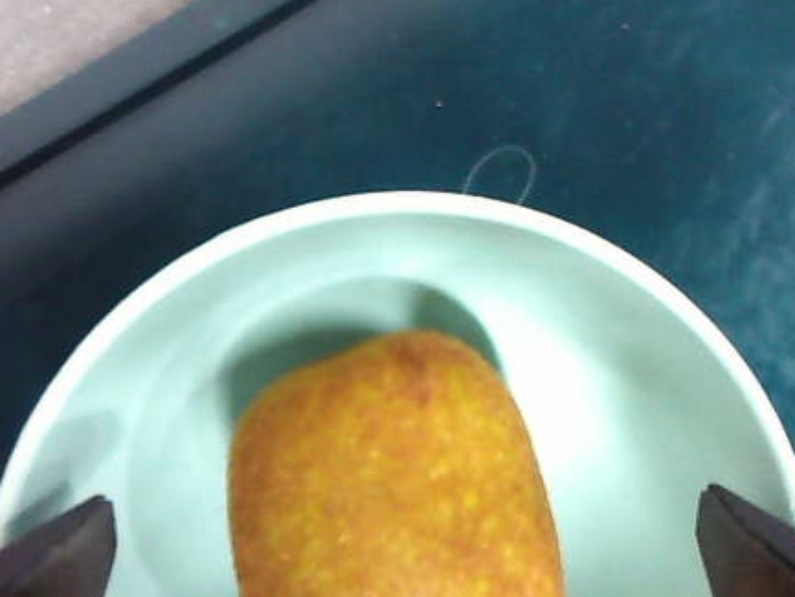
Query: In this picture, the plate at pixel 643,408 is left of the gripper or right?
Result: Right, no doubt.
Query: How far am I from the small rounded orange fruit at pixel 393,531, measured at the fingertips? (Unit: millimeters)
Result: The gap is 9 mm.
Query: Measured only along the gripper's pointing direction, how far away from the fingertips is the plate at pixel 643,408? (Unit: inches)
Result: Around 1.6 in forward.
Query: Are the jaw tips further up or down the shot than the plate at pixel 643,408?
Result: The jaw tips are further down in the shot.
